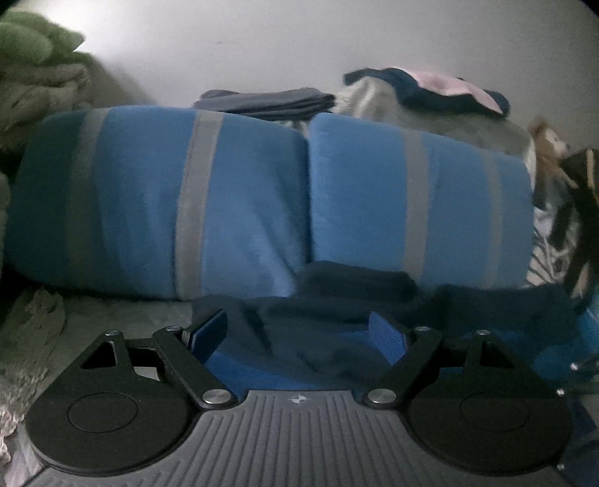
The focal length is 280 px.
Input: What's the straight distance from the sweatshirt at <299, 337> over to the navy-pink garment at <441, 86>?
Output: 59.3cm.
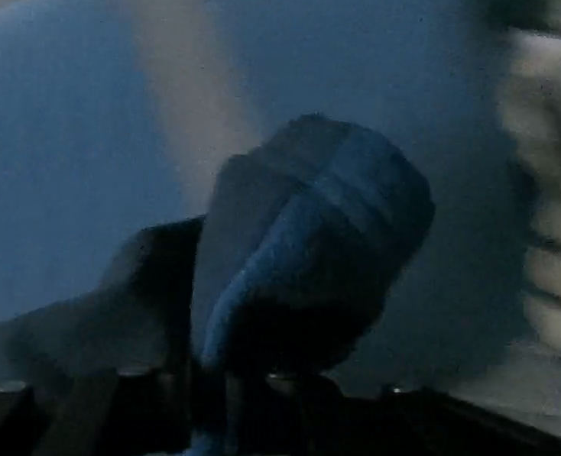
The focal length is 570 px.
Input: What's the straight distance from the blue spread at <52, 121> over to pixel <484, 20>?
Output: 24.9cm.
